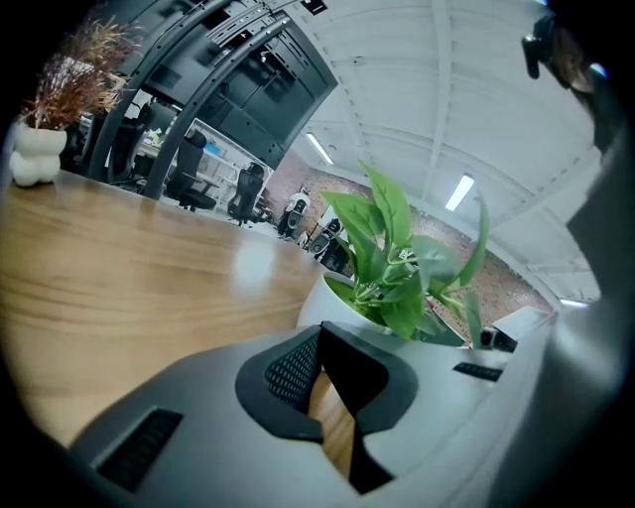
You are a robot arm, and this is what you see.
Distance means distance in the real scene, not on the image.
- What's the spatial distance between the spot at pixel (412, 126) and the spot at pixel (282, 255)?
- 278 centimeters
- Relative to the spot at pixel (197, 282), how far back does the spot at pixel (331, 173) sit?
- 397 centimeters
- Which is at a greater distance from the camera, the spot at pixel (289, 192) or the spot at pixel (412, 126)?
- the spot at pixel (289, 192)
